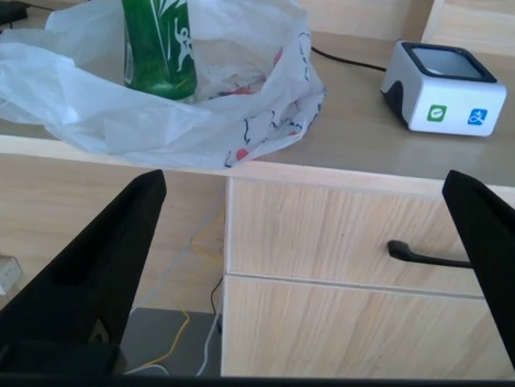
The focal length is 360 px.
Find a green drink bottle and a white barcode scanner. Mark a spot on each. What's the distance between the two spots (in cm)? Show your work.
Green drink bottle: pixel (160, 68), depth ≈ 32.8 cm
White barcode scanner: pixel (443, 91), depth ≈ 35.2 cm
Offset in the image plane ≈ 27.3 cm
Depth offset = 35.2 - 32.8 = 2.4 cm
Total distance = √(offset in the image plane² + depth offset²) = √(27.3² + 2.4²) = 27.4 cm
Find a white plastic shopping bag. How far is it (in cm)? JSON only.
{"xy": [250, 53], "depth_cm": 44.1}
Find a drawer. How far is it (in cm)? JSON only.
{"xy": [311, 233], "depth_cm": 36.6}
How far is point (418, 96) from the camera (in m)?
0.35
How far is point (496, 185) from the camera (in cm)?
32.2
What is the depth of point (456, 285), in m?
0.41
